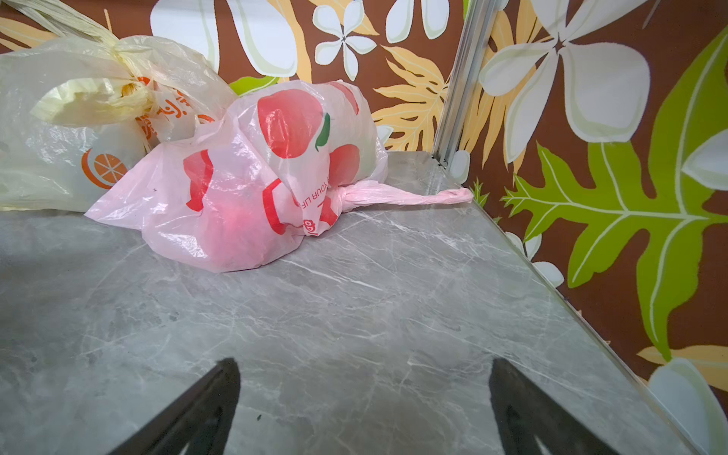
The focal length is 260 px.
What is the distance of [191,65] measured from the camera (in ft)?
1.019

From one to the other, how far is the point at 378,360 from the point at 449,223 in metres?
0.196

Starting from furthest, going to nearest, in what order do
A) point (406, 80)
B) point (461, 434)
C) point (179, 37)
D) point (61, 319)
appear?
point (406, 80) > point (179, 37) > point (61, 319) > point (461, 434)

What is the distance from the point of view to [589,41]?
0.876 ft

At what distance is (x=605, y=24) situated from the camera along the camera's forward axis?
0.252 meters

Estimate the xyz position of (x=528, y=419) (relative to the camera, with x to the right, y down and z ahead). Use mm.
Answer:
(48, 52, 74)

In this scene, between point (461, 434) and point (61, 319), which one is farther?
point (61, 319)

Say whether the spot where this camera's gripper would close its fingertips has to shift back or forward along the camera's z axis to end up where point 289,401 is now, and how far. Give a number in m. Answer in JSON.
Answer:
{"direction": "forward", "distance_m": 0.077}

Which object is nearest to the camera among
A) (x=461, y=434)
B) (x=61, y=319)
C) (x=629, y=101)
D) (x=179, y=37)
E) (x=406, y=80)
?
(x=461, y=434)

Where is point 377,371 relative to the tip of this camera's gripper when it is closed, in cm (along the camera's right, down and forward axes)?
(1.1, 5.0, 9.7)

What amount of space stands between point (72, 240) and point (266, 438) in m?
0.278

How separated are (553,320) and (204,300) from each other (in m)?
0.316

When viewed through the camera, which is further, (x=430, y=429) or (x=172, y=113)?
(x=172, y=113)

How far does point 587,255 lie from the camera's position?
28.7cm

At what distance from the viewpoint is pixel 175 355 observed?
0.187 meters

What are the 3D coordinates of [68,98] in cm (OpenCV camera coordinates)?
(-17.5, -7.1, 15.2)

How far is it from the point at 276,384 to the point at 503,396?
0.151 metres

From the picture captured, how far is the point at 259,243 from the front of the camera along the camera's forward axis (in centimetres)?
22.5

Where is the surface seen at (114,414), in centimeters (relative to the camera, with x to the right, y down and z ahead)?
(-15.5, 10.9, 15.9)

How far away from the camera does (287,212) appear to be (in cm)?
21.5

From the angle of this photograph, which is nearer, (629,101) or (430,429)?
(430,429)

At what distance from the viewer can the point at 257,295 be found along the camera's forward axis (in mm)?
231

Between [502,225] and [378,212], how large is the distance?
219 millimetres

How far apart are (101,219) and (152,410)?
150mm

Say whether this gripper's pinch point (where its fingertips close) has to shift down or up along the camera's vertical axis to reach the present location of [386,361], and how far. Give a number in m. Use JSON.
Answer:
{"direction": "down", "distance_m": 0.047}

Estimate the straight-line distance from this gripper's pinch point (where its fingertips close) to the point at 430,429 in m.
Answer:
0.113

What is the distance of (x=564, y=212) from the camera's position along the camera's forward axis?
0.309 m
